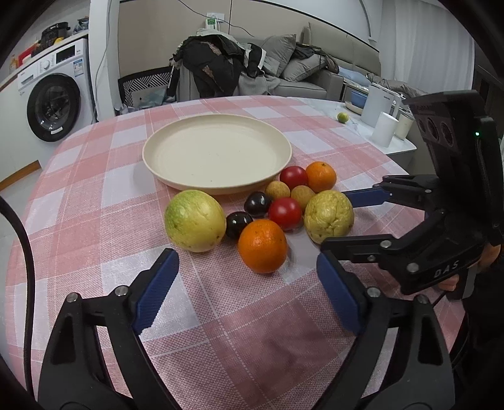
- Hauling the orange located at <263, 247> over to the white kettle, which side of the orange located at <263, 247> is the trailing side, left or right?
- left
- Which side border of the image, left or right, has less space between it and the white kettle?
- right
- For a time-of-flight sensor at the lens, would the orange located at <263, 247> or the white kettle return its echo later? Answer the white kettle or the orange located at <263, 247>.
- the white kettle
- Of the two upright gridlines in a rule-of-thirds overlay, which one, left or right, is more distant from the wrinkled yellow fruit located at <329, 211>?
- left
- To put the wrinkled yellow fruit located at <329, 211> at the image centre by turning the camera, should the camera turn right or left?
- right
